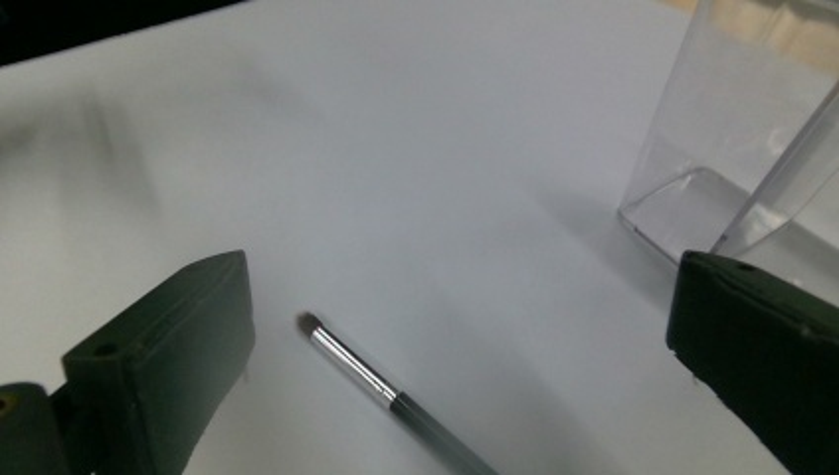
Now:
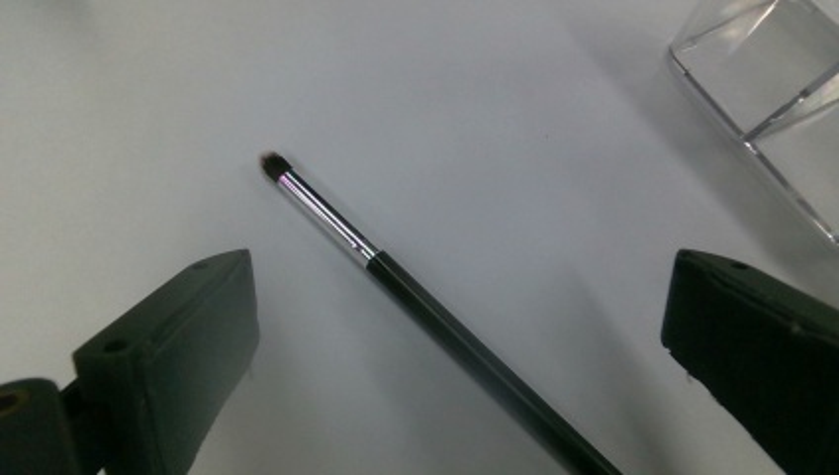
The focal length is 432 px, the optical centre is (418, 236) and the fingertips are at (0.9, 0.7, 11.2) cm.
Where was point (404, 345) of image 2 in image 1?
out of view
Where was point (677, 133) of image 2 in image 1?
[638, 275]
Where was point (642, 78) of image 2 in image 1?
[601, 234]
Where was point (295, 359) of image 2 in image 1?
out of view
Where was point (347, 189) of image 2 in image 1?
[370, 339]
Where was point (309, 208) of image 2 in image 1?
[338, 358]
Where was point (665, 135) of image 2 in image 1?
[629, 278]
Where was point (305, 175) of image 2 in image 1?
[334, 330]
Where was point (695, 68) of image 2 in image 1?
[641, 224]
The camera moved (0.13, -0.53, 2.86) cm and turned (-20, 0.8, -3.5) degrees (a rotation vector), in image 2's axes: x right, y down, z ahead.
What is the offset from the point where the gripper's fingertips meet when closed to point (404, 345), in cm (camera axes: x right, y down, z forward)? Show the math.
In image 1: out of view, so can't triangulate
Estimated depth ≈ 12.3 cm
Right of the camera = (x - centre x) * depth / focal length = (404 - 418) * 12.3 / 432 = -0.4 cm
Down from the camera = (y - centre y) * depth / focal length = (345 - 236) * 12.3 / 432 = 3.1 cm
From the fingertips = (right, down, depth) - fingertips = (-0.4, 3.1, 12.3) - (0.9, 0.7, 11.2) = (-1.3, 2.4, 1.1) cm
Would the fingertips close on that exact spot? no
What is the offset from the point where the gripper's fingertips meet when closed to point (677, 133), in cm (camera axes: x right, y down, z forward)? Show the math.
In image 1: (638, 275)
Lens distortion: small
Corrected for the turn = (638, 275) rotated by (20, -0.8, 3.5) degrees = (638, 136)
Disparity in x = 638 - 677 = -39 px
Pixels from centre = 638 - 418 = 220 px
Depth = (focal length * move right - pixels from centre * move ahead) / disparity = (432 * 0.13 - 220 * 2.86) / (-39) = (56.16 - 629.2) / (-39) = -573.04 / (-39) = 14.7 cm
Right of the camera = (x - centre x) * depth / focal length = (677 - 418) * 14.7 / 432 = 8.8 cm
Down from the camera = (y - centre y) * depth / focal length = (133 - 236) * 14.7 / 432 = -3.5 cm
From the fingertips = (right, down, depth) - fingertips = (8.8, -3.5, 14.7) - (0.9, 0.7, 11.2) = (7.9, -4.2, 3.5) cm
Would the fingertips close on that exact spot? no
